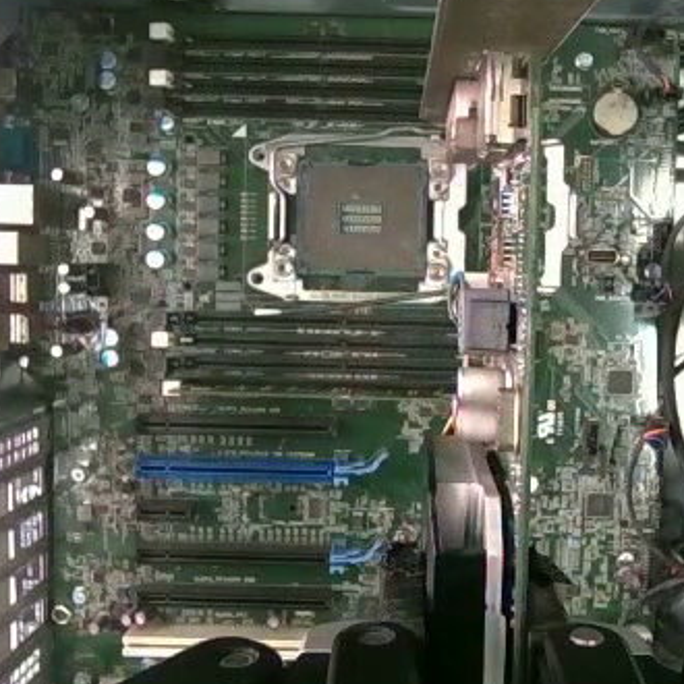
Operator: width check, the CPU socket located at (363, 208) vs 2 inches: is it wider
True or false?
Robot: true
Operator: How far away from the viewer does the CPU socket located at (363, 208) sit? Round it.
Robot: roughly 15 inches
